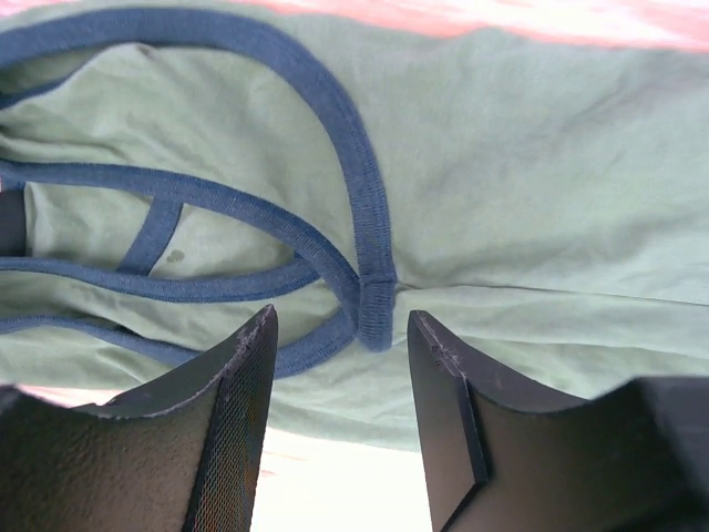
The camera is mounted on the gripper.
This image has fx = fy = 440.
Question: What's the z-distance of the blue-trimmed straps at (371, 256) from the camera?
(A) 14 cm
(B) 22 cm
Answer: B

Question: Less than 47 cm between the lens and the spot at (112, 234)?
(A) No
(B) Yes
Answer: B

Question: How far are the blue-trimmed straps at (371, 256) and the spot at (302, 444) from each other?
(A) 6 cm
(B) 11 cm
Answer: B

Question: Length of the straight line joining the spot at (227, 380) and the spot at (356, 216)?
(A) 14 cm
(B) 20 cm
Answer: A

